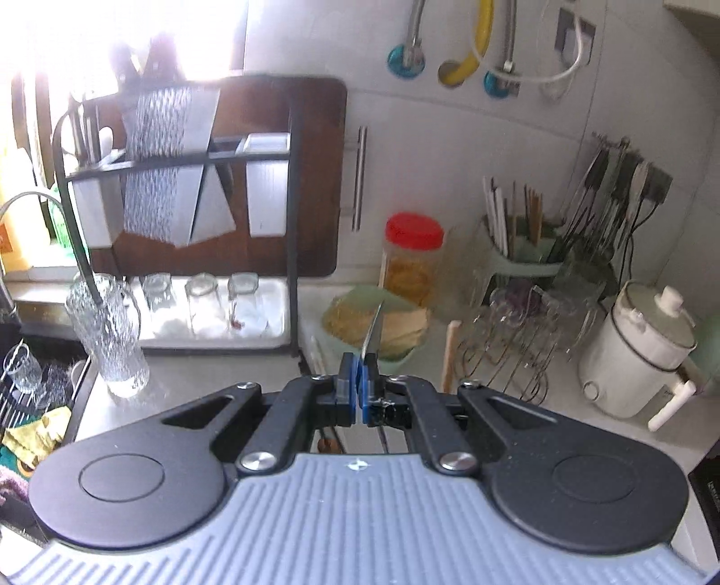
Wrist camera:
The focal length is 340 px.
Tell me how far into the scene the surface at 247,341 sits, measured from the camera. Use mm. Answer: 485 mm
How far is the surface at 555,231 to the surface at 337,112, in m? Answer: 0.470 m
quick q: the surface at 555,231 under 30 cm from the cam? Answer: no
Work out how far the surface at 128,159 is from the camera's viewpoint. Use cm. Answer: 30.0 cm
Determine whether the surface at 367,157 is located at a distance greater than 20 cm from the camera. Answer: yes
